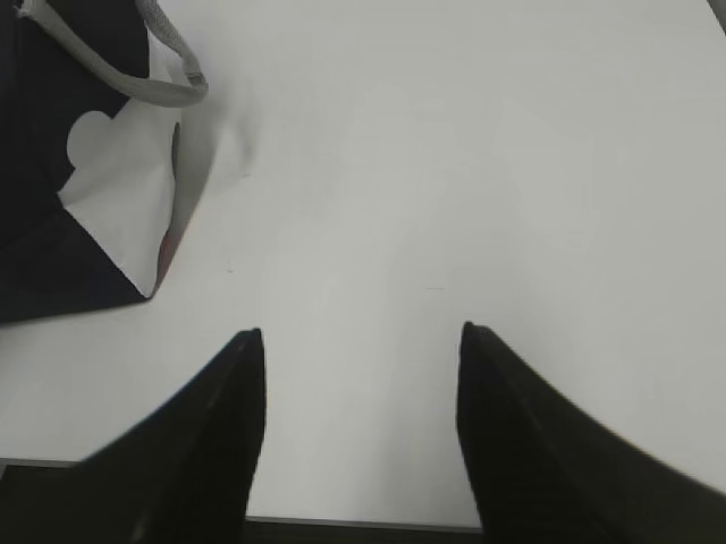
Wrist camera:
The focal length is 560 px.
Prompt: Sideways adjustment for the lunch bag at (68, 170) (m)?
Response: left: 0.175

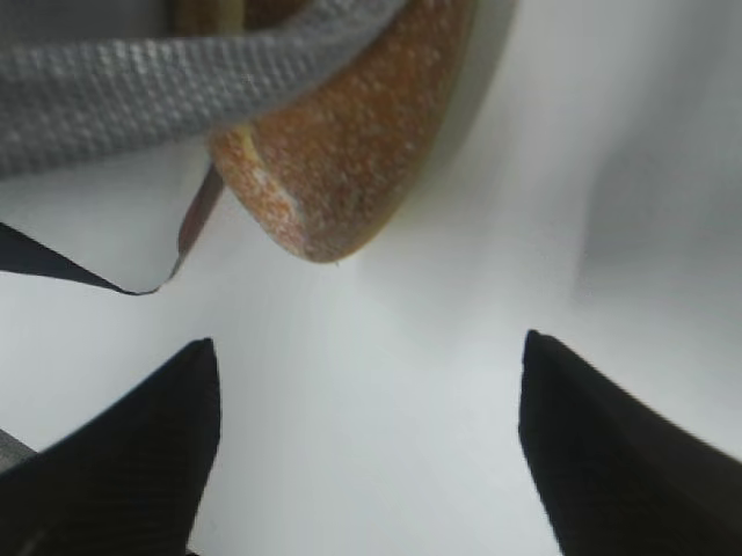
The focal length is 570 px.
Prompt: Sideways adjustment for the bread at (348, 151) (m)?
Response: left: 0.004

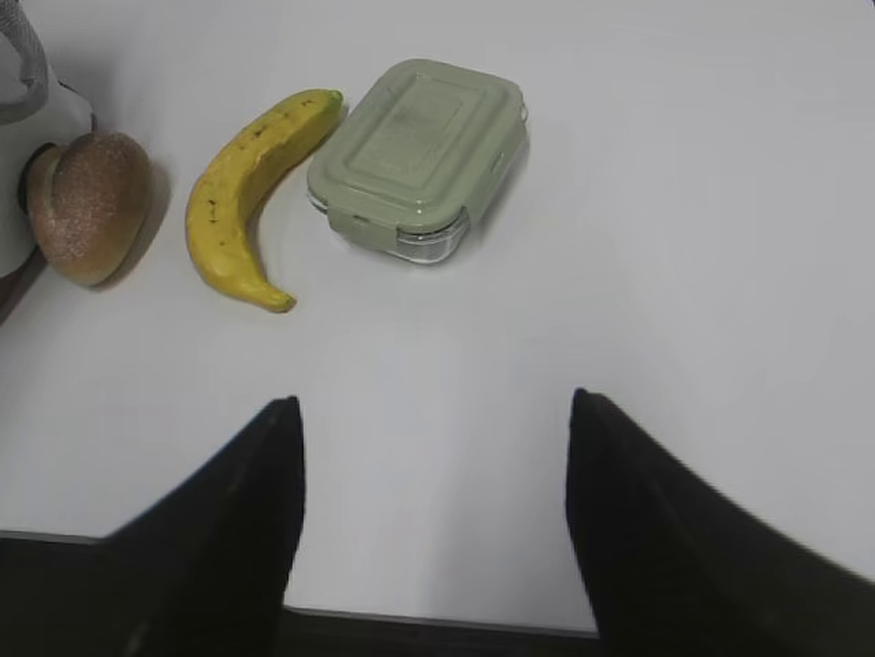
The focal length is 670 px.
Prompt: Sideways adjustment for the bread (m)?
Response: left: 0.198

